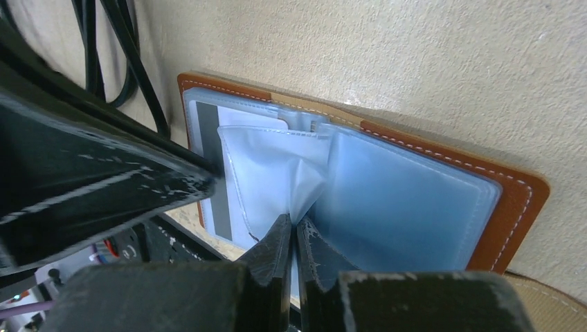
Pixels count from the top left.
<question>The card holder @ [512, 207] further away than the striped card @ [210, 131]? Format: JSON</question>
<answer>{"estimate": false}</answer>
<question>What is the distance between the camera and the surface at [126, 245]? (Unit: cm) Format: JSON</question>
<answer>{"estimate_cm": 29.3}</answer>
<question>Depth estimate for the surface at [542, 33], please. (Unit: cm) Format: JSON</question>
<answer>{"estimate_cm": 7.6}</answer>
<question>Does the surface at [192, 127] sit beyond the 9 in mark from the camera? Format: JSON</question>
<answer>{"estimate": false}</answer>
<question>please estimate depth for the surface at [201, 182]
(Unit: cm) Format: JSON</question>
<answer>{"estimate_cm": 14.2}</answer>
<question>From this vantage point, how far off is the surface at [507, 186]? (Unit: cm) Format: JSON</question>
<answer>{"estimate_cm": 9.1}</answer>
